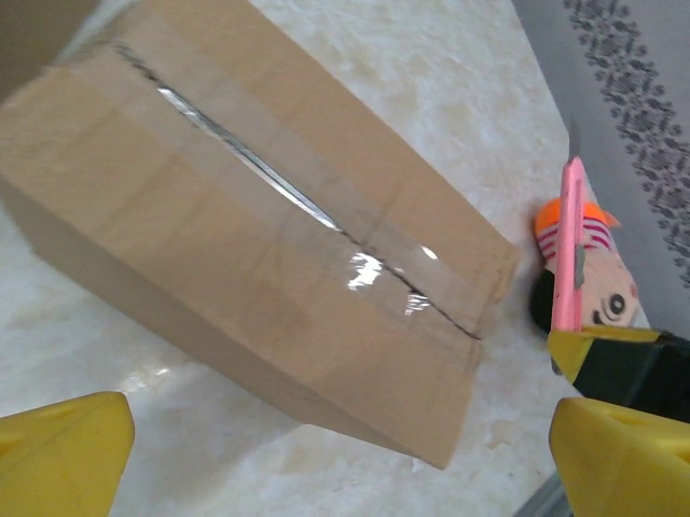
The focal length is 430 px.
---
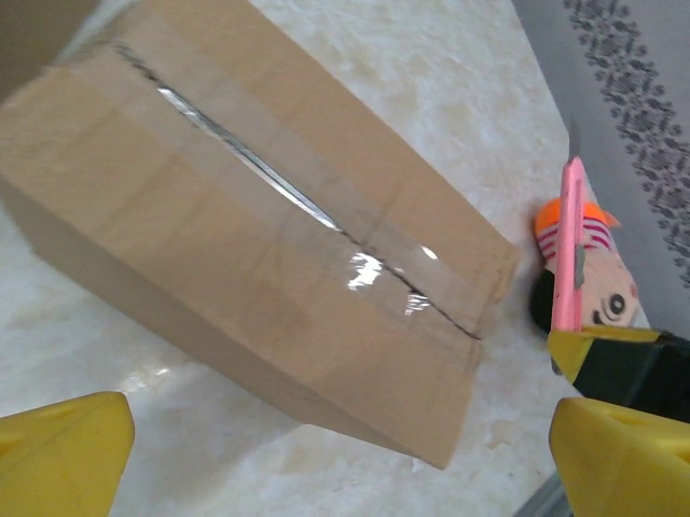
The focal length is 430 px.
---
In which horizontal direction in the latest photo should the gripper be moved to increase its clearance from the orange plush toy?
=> left
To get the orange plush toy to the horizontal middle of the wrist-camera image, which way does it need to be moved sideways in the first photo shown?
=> left
